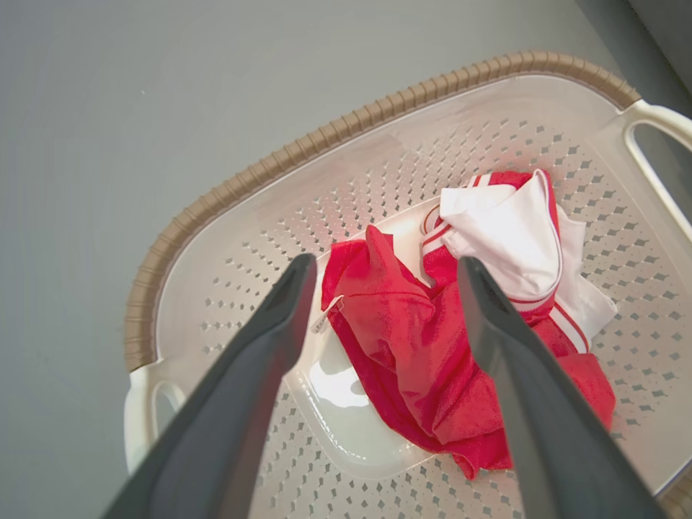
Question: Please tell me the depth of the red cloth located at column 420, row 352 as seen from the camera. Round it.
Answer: 24 cm.

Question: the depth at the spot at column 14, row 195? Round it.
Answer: 35 cm.

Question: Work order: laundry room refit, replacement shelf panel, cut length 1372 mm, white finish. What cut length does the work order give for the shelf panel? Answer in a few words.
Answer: 1372 mm

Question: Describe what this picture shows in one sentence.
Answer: Two dark gripper fingers reach over a pale plastic basket with red and white fabric lying inside it.

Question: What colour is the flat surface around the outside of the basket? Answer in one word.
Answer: Grey

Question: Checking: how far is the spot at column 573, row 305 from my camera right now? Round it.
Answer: 28 cm.

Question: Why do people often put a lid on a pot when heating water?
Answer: A lid keeps heat in, so the water boils sooner.

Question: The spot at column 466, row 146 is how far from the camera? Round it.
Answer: 25 cm.

